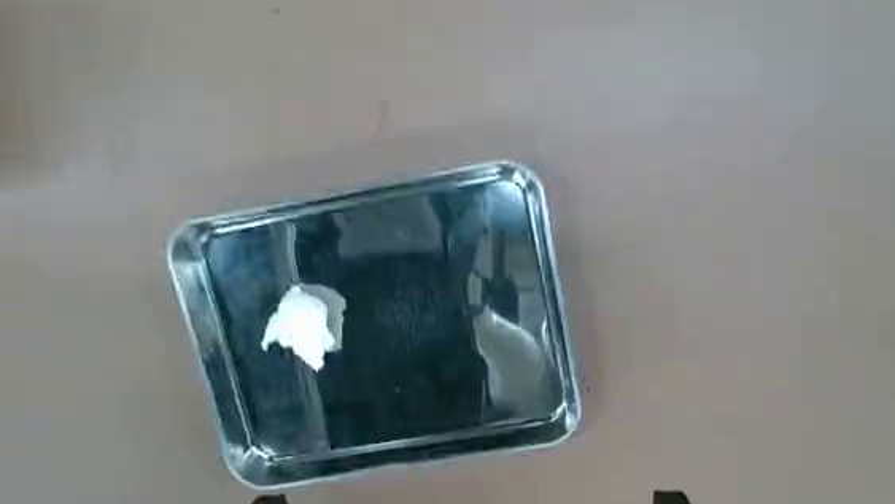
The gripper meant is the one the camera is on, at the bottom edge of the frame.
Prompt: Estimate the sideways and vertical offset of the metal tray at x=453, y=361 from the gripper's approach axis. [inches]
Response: 1.3 in left / 1.4 in down

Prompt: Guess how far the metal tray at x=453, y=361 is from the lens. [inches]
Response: 17.5 in

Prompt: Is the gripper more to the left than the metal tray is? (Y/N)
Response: N

